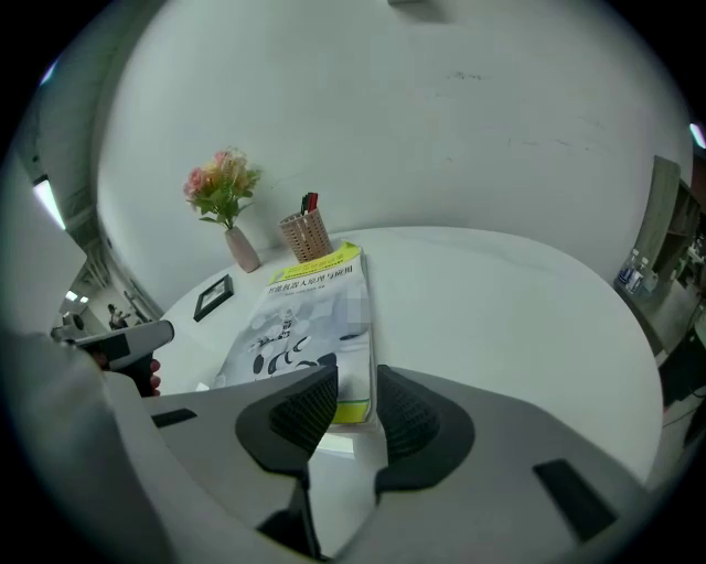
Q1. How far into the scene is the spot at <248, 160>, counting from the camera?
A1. 14.0 inches

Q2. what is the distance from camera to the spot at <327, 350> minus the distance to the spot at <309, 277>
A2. -4.7 inches

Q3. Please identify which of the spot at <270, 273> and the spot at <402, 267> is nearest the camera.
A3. the spot at <402, 267>

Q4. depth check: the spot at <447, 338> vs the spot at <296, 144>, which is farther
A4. the spot at <296, 144>

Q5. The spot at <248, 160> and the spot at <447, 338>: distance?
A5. 23.5 inches

